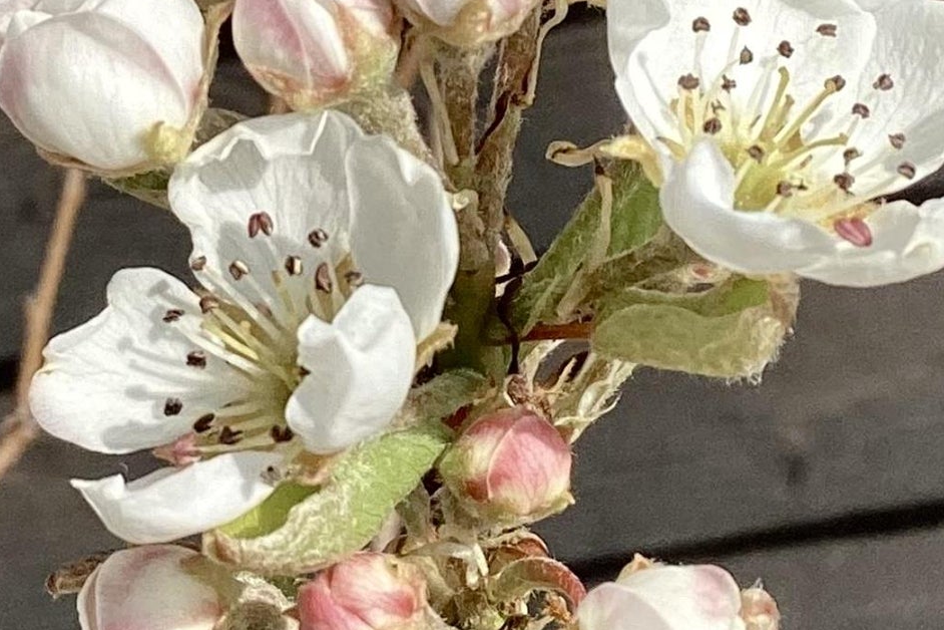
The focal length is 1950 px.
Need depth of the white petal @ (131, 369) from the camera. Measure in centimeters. 16.3
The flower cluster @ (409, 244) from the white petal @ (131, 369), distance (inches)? 1.1
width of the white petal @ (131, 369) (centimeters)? 1.5
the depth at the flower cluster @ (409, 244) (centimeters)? 15.3
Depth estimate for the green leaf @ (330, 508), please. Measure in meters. 0.145
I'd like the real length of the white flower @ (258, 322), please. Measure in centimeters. 3.8
